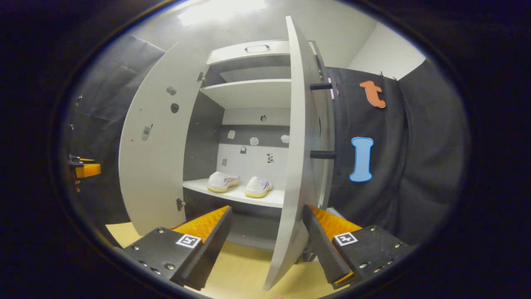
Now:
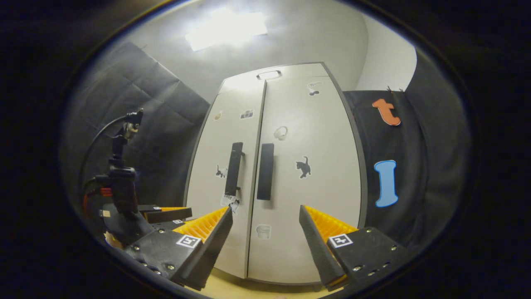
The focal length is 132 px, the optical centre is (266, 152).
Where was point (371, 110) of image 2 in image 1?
[357, 89]
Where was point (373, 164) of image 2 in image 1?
[350, 139]
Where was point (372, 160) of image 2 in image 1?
[350, 135]
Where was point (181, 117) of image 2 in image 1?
hidden
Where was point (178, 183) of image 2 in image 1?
hidden
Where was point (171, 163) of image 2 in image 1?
hidden
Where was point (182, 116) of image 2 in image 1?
hidden
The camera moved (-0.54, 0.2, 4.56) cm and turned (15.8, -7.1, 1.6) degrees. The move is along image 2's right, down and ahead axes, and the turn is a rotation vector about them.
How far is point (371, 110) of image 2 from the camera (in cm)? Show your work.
In image 1: (357, 89)
Lens distortion: too large to triangulate
Depth by eye: about 68.5 cm
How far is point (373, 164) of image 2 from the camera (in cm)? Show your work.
In image 1: (350, 139)
Lens distortion: too large to triangulate
Depth by eye: about 56.5 cm
